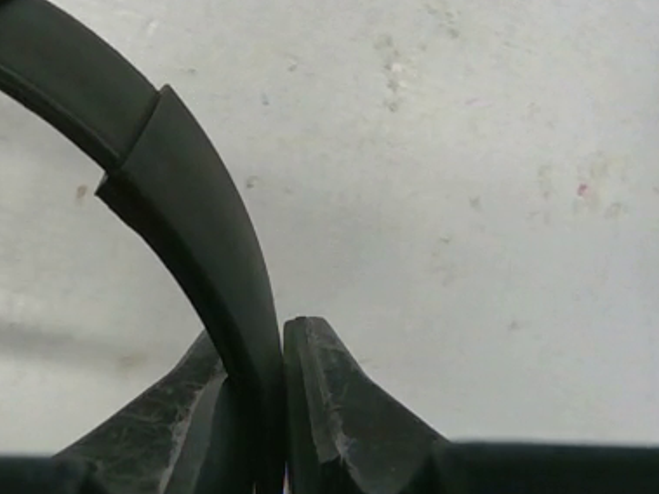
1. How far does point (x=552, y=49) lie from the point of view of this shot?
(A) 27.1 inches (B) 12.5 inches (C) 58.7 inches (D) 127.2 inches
(B)
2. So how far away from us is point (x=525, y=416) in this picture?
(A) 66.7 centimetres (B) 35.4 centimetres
(B)
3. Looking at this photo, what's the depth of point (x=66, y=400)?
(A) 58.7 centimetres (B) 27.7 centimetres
(B)
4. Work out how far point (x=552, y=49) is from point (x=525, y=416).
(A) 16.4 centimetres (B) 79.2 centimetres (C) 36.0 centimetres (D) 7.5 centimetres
(A)
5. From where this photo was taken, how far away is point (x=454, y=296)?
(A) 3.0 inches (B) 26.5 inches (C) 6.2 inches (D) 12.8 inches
(D)
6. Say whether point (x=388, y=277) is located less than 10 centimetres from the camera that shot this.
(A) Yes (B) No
(B)
